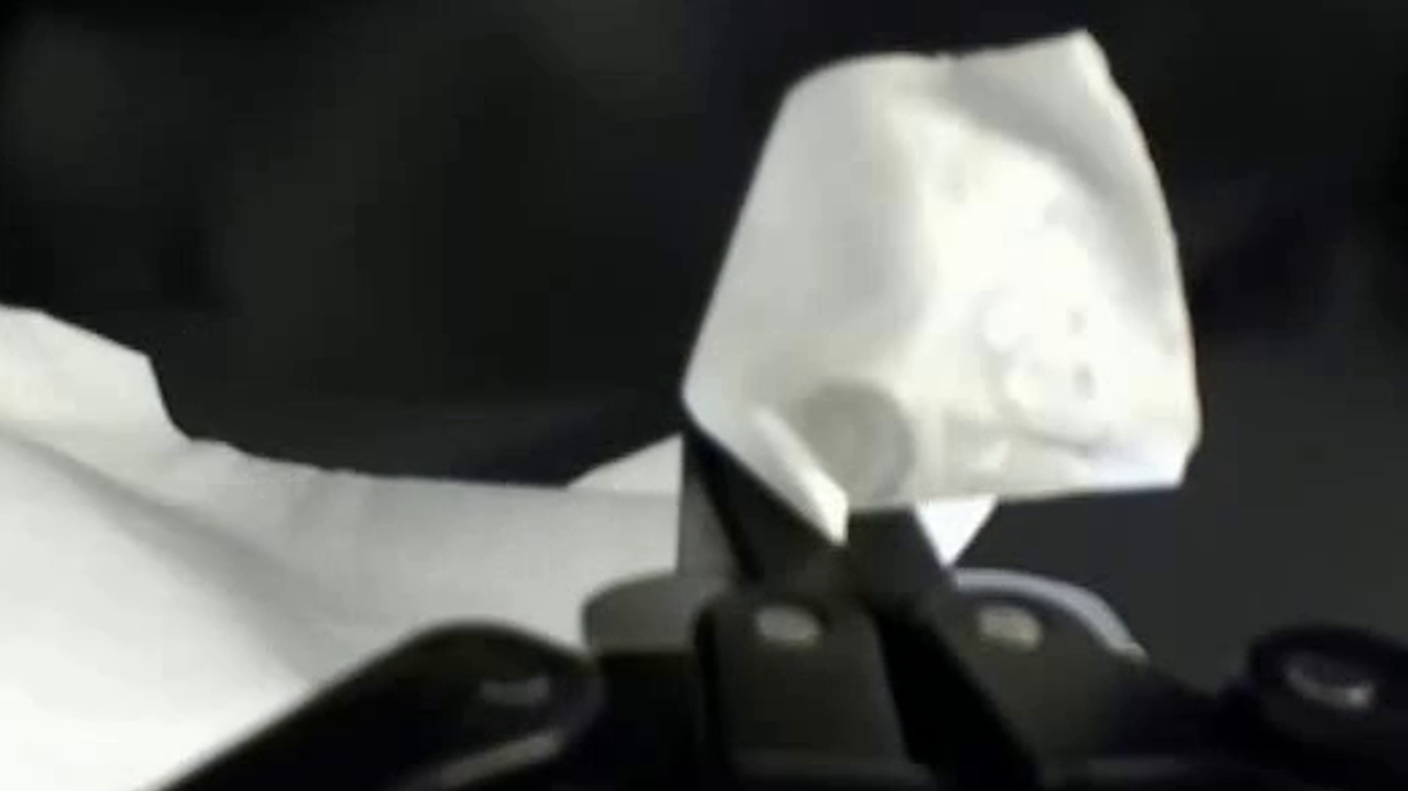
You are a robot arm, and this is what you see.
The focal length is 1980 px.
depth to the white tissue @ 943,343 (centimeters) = 15.2
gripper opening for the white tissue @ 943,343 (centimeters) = 3.7
